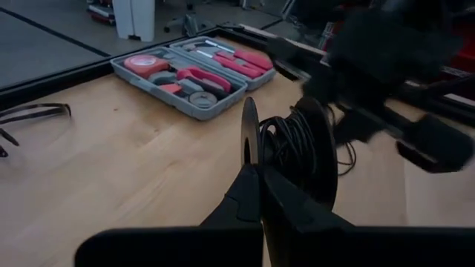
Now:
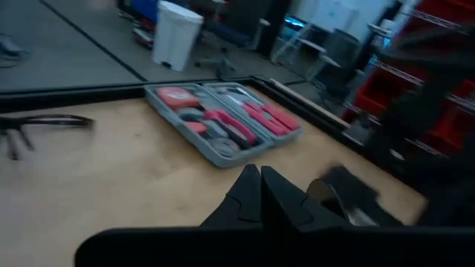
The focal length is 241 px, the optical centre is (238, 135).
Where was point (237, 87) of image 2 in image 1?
[205, 41]
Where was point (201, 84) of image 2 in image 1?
[168, 46]
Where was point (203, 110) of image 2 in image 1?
[175, 70]
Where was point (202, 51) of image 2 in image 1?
[168, 14]
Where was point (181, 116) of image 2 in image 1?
[154, 81]
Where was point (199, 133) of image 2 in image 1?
[175, 93]
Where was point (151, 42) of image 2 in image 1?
[112, 17]
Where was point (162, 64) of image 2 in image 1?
[130, 37]
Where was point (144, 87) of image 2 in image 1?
[110, 61]
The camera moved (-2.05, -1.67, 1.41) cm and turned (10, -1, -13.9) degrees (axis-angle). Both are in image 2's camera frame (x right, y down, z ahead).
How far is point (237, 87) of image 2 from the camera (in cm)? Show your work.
Same point in image 1: (205, 41)
Lens distortion: small
Without the rotation = (205, 41) rotated by (-10, 1, 13.9) degrees = (228, 82)
Disparity in x = 228 − 237 = -9 px, too small to triangulate
Estimated depth ≈ 55.7 cm
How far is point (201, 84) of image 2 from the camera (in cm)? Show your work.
Same point in image 1: (168, 46)
Lens distortion: small
Without the rotation = (168, 46) rotated by (-10, 1, 13.9) degrees = (193, 79)
Disparity in x = 193 − 201 = -8 px, too small to triangulate
Estimated depth ≈ 49.2 cm
